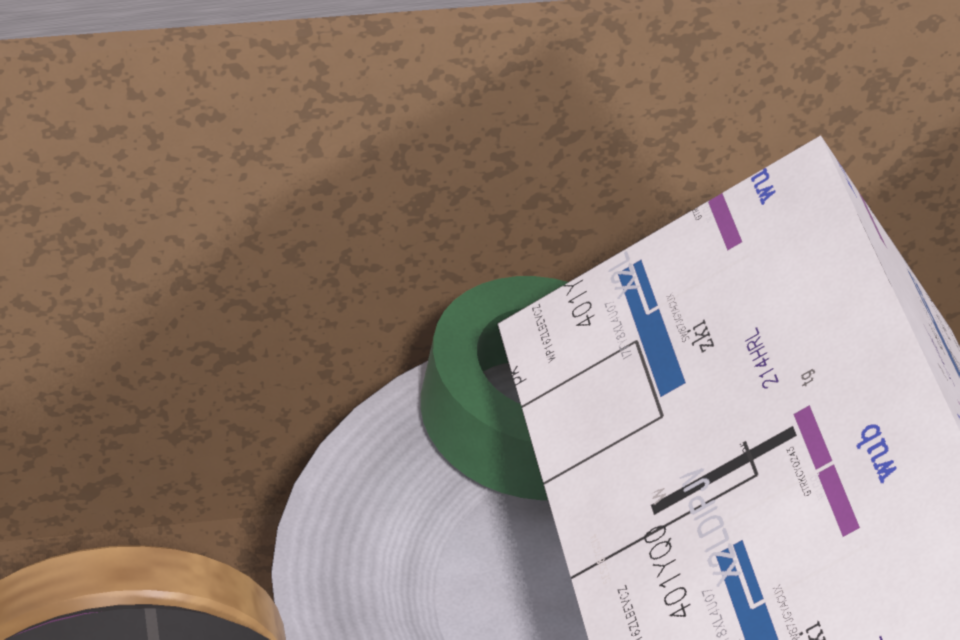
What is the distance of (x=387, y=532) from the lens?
59.0 centimetres

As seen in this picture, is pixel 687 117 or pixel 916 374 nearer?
pixel 916 374

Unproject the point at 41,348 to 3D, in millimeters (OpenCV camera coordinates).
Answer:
(-110, 7, 660)

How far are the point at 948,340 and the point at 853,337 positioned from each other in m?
0.07

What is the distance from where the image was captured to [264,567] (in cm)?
70.8

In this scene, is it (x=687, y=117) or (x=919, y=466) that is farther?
(x=687, y=117)

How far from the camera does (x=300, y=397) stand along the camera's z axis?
69.0 centimetres

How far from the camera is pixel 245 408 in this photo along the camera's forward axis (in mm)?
689

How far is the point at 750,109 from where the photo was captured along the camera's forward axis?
645mm

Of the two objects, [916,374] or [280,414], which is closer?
[916,374]

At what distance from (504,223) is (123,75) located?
4.26 inches

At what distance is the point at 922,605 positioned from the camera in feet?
1.46

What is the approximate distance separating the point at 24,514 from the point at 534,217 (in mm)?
162

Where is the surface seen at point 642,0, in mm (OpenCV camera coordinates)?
(38, -75, 620)

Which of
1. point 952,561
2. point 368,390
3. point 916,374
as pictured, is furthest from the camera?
point 368,390

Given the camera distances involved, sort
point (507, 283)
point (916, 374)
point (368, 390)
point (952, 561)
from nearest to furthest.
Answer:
1. point (952, 561)
2. point (916, 374)
3. point (507, 283)
4. point (368, 390)

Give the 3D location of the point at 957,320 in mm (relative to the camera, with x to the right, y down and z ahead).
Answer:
(129, 0, 714)

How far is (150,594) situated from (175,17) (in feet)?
1.33

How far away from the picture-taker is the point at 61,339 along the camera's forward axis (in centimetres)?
65.9

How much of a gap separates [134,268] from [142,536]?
98 millimetres

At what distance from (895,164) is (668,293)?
16.0cm

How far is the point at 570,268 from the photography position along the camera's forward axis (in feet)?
2.21

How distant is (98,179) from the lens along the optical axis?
0.62 metres
